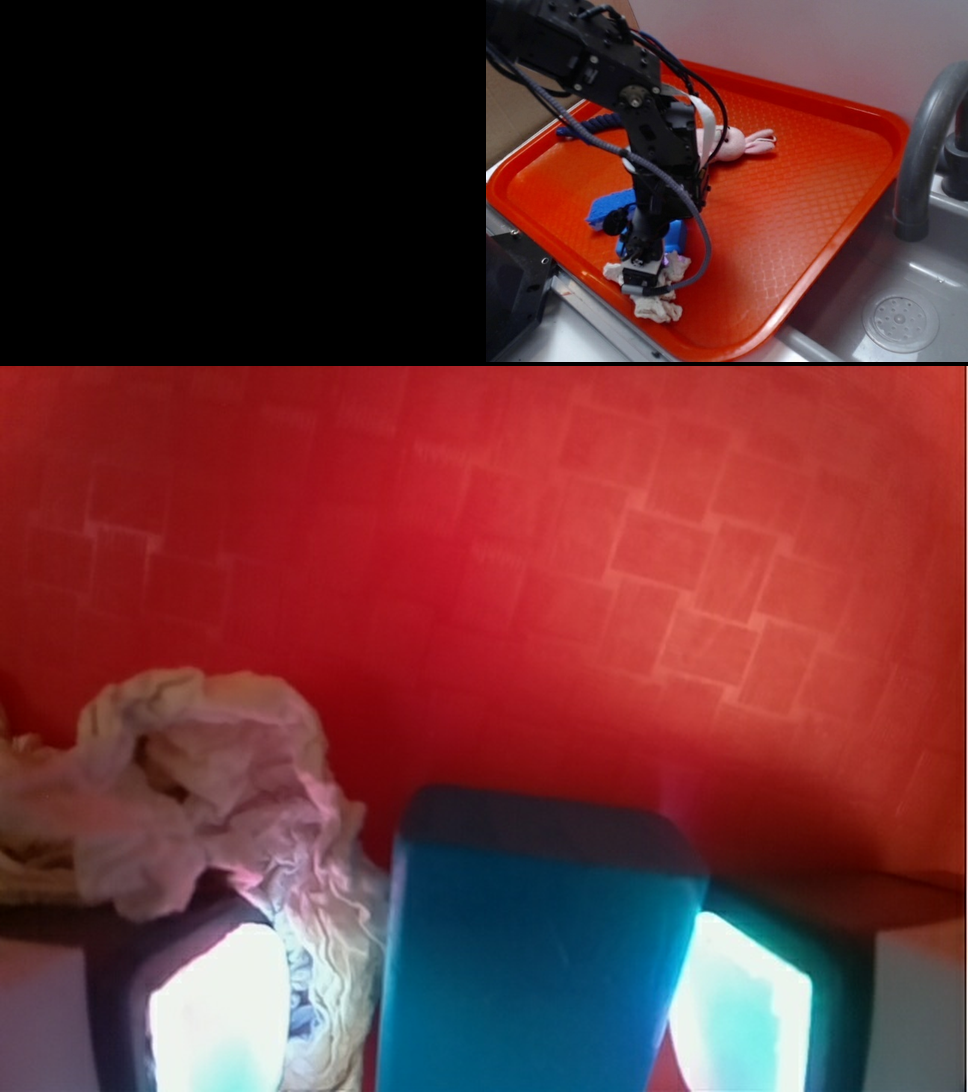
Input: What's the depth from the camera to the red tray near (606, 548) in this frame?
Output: 2.5 in
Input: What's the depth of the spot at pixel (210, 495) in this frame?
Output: 2.5 in
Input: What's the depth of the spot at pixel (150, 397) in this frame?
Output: 2.4 in
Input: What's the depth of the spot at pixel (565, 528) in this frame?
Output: 2.5 in
